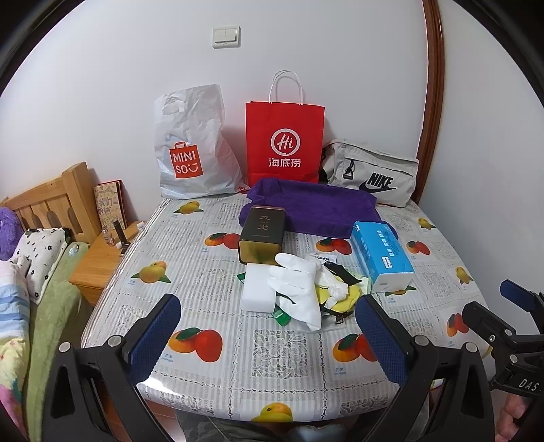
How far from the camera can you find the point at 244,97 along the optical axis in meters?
0.57

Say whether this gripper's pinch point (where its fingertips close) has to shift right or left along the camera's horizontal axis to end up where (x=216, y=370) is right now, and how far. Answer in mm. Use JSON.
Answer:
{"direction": "left", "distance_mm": 71}

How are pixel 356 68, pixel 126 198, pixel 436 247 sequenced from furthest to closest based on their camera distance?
1. pixel 126 198
2. pixel 356 68
3. pixel 436 247

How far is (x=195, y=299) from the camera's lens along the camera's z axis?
0.33m

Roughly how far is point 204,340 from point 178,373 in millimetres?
68

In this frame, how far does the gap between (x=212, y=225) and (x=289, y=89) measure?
503 mm

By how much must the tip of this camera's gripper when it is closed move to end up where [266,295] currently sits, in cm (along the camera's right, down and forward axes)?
(-0.4, 5.2, 17.0)

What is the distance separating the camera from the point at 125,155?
639 mm

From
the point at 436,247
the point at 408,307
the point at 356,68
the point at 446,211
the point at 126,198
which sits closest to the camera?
the point at 408,307

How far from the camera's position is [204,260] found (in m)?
0.41

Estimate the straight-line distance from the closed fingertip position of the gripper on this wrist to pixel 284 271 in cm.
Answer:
17.6

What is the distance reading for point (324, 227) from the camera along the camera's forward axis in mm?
465

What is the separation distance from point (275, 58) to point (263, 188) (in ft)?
1.46

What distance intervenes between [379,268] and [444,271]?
0.841 feet

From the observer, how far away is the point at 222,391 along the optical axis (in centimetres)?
21.5

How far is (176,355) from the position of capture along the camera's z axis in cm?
24.7

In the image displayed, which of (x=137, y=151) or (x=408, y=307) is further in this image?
(x=137, y=151)

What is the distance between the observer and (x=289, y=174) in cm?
62.7

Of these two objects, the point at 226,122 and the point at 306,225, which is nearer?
the point at 306,225

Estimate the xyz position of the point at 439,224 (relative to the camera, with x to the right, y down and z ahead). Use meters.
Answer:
(0.695, -0.048, 0.639)

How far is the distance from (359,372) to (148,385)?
0.988ft

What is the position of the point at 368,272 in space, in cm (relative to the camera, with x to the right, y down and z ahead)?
(18.8, 6.9, 36.1)

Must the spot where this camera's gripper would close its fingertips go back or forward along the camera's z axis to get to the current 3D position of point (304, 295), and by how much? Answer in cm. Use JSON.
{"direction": "forward", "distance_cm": 14.8}

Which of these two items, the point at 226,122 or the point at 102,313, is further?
the point at 226,122

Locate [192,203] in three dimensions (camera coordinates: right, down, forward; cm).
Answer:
(-22.2, -9.6, 57.4)

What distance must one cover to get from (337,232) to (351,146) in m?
0.30

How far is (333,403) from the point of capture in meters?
0.20
